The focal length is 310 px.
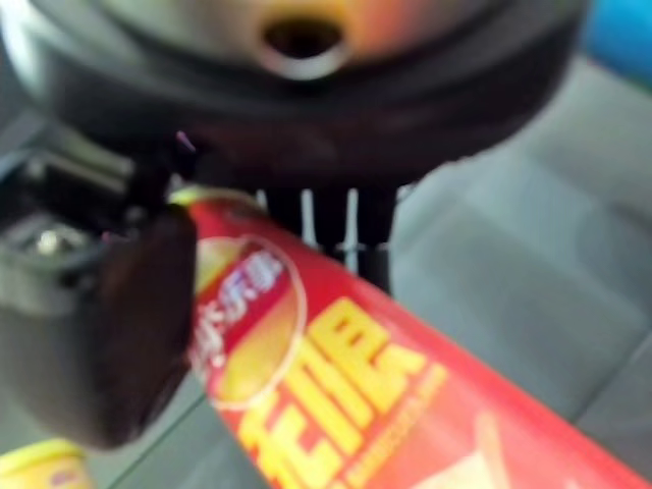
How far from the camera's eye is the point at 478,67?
4.6 centimetres

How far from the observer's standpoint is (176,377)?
0.260ft

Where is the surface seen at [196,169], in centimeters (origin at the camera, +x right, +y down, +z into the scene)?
(-2.8, -1.9, 6.7)

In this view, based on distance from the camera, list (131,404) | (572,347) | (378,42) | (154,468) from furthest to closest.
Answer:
(154,468) → (572,347) → (131,404) → (378,42)

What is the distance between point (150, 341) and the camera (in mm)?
66

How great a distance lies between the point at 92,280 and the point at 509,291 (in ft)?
0.81

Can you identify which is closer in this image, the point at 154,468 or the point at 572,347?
the point at 572,347

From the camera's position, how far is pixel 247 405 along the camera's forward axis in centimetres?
6.6

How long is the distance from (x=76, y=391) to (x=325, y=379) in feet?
0.17

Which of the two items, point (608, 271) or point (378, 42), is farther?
point (608, 271)

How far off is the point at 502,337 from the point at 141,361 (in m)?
0.22

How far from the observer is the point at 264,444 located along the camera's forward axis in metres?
0.06

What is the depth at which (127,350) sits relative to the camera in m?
0.06

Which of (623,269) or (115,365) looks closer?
(115,365)

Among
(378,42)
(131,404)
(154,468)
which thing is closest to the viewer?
(378,42)

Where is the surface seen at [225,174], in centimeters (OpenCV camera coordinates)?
(-2.2, -1.8, 6.9)

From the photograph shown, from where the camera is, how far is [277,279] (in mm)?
73

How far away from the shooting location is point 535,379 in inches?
7.94

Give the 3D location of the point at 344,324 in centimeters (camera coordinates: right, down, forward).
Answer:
(0.4, 1.5, 6.5)

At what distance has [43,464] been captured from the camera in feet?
0.42

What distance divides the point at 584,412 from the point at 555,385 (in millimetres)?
20

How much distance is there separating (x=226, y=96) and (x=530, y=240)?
0.840 ft

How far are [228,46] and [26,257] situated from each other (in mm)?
46
